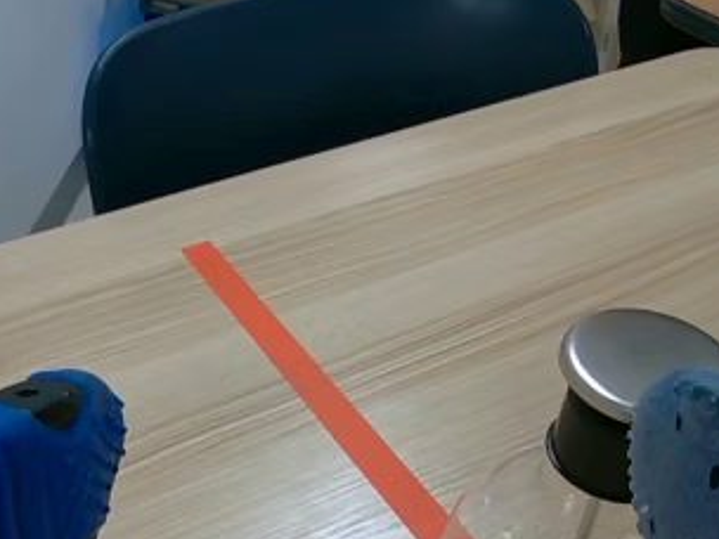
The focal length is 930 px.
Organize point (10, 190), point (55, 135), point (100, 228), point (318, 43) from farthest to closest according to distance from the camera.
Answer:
point (55, 135)
point (10, 190)
point (318, 43)
point (100, 228)

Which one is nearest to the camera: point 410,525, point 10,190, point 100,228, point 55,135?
point 410,525

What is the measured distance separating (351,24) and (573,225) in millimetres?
246

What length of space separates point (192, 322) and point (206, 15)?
270 mm

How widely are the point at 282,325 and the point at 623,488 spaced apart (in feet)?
0.901

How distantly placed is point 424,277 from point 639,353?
291 mm

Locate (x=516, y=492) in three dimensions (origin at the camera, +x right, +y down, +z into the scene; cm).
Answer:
(5.1, 7.3, 30.1)

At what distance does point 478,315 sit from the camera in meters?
0.524

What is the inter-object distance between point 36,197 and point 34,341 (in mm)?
1290

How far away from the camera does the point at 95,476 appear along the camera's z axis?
117mm

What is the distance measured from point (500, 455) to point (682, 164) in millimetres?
321

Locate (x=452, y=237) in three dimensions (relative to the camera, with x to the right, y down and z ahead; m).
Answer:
(0.057, -0.019, 0.587)

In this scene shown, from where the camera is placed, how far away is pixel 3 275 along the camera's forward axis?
0.545 meters

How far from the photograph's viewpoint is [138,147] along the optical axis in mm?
635

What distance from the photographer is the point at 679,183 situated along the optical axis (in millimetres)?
647

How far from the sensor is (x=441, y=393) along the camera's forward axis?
0.471m

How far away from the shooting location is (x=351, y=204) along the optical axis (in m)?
0.616

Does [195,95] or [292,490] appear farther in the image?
[195,95]

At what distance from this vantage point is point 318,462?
431 millimetres

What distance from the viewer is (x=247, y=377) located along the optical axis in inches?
18.75

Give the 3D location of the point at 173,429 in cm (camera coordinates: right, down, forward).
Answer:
(-9.0, 7.8, 44.4)

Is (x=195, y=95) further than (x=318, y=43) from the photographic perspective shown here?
No

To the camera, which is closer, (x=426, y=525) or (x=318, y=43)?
(x=426, y=525)
